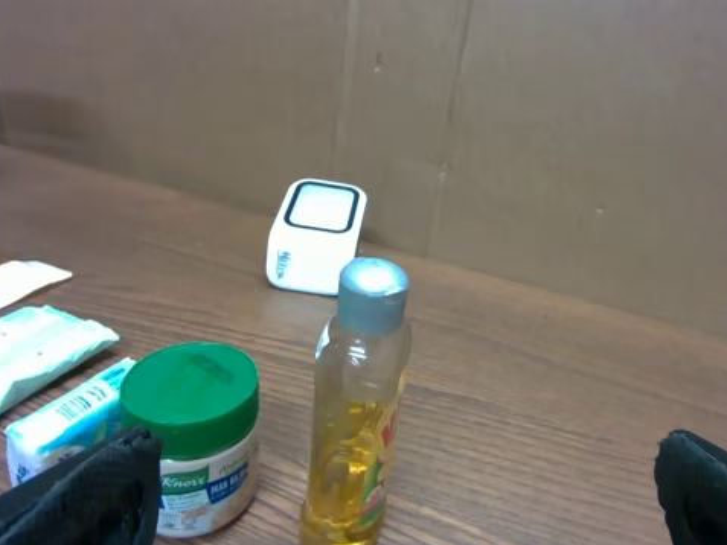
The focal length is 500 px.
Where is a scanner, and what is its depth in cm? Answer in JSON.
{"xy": [317, 233], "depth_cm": 50.9}
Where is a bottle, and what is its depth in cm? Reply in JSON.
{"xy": [361, 404], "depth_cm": 22.5}
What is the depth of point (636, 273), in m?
0.590
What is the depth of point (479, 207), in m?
0.619
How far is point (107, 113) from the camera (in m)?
0.751
